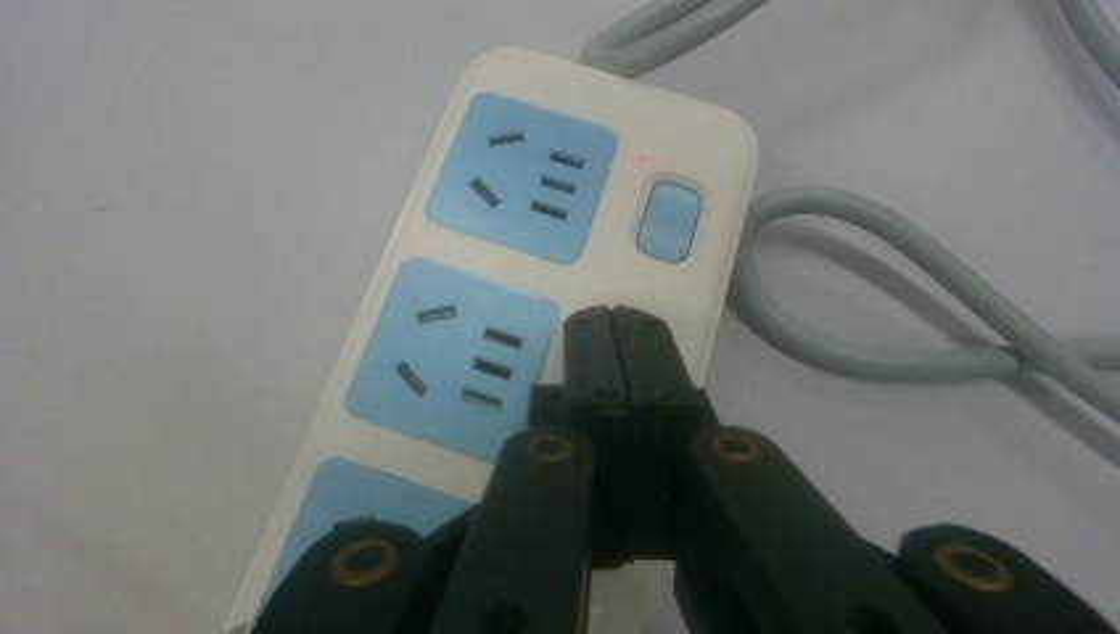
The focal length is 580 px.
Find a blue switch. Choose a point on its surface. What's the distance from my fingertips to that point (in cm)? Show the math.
Where the fingertips would meet: pixel (604, 350), depth ≈ 11.2 cm
Blue switch: pixel (666, 220), depth ≈ 12.3 cm
Forward = object depth - fingertip depth = 12.3 - 11.2 = 1.1 cm
Right of the fingertips ≈ 1.4 cm
Down from the fingertips ≈ -2.7 cm
Total distance = √(forward² + right² + down²) = √(1.1² + 1.4² + (-2.7)²) = 3.2 cm
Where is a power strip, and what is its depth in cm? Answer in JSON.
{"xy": [529, 262], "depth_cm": 11.9}
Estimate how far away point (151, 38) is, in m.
0.16
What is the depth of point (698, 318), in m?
0.12
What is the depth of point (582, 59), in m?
0.15
